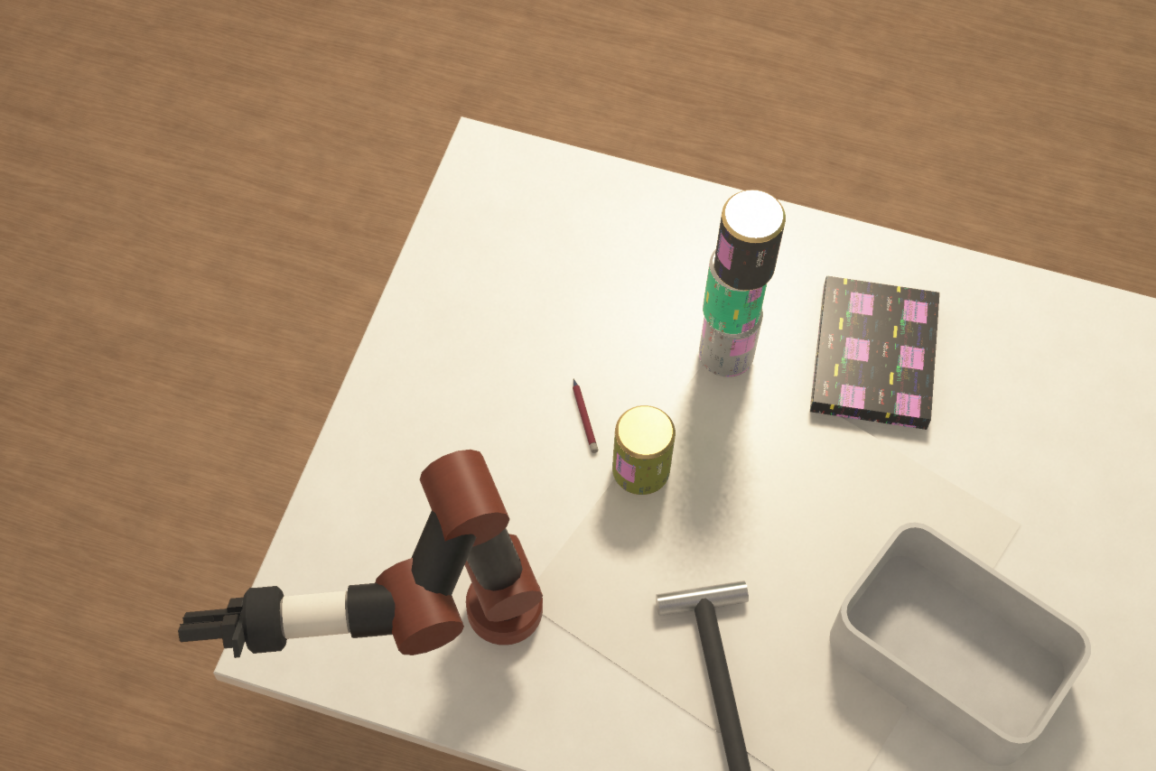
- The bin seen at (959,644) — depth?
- Around 195 centimetres.
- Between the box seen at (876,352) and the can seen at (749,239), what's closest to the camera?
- The can.
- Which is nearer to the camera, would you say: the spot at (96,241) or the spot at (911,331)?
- The spot at (911,331) is nearer.
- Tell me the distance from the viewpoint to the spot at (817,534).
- That's 202 centimetres.
